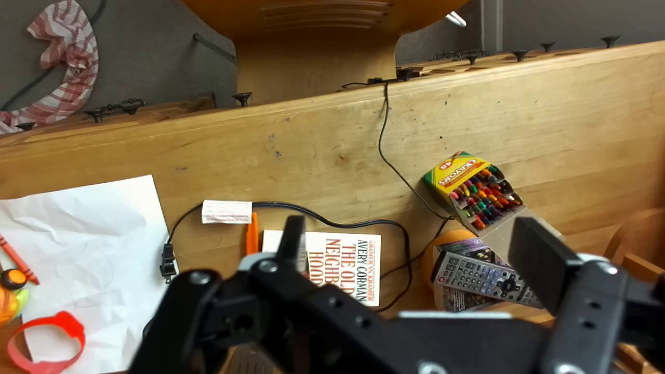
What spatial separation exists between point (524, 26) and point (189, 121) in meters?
1.133

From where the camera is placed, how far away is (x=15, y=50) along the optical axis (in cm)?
107.0

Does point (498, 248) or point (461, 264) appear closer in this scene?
point (498, 248)

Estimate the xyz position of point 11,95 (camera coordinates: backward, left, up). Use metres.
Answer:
(-1.101, 0.933, 0.268)

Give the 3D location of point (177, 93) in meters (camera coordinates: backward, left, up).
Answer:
(-1.168, 0.482, 0.290)

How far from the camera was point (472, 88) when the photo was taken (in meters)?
0.554

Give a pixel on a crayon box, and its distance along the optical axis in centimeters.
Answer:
[456, 177], 52.9 centimeters

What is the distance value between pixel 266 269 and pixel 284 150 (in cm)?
43.0

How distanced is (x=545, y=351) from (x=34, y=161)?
1.926ft

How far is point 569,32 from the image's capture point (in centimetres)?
106.4

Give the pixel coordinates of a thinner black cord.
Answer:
[385, 123]

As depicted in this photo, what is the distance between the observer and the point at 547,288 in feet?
0.433

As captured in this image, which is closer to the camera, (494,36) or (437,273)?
(437,273)

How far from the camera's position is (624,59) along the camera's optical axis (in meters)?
0.584

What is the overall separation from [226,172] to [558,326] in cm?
48.9

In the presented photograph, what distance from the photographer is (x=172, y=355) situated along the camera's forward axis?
8.1 centimetres

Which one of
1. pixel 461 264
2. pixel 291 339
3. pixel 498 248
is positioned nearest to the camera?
pixel 291 339

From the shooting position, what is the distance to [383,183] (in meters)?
0.575

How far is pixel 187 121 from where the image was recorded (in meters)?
0.501
